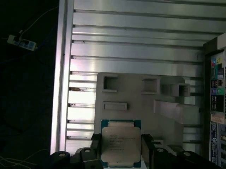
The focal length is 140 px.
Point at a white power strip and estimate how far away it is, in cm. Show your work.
Pixel: (23, 43)
Edge pixels: (7, 38), (36, 47)
Size in pixels = sqrt((36 - 7)**2 + (47 - 38)**2) = 30 px
True size ~ 24.3 cm
Distance from the camera = focal length * true size / size in pixels = 140 * 24.3 / 30 = 113.4 cm
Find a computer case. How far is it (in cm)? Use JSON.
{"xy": [215, 105], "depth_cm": 31.6}
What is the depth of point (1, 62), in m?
1.148
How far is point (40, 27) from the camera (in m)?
1.178
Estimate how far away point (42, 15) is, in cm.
118.6
